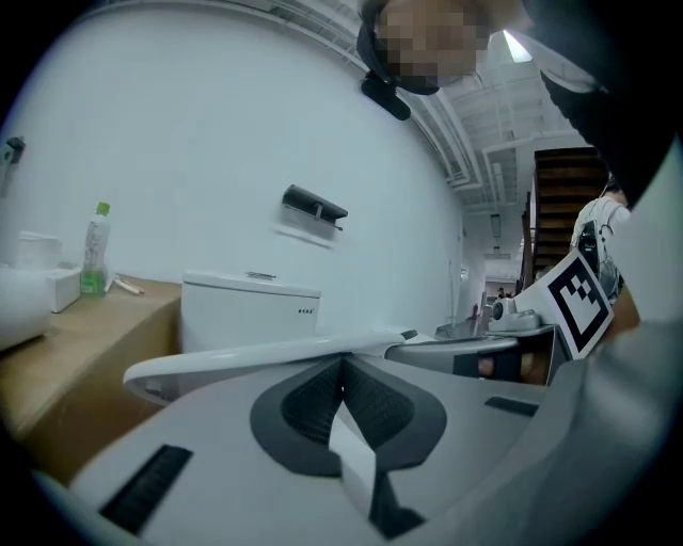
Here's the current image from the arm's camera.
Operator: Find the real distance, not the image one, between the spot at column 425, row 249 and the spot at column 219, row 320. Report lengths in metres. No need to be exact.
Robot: 1.60 metres or so.
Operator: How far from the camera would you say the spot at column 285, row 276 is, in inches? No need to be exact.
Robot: 26 inches.
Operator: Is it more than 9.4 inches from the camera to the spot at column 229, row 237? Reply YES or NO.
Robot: YES
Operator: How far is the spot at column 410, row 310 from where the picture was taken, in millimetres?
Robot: It's about 1283 millimetres away.
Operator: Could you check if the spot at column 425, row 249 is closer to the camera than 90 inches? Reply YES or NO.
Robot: YES
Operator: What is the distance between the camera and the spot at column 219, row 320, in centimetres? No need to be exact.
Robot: Roughly 31 centimetres.
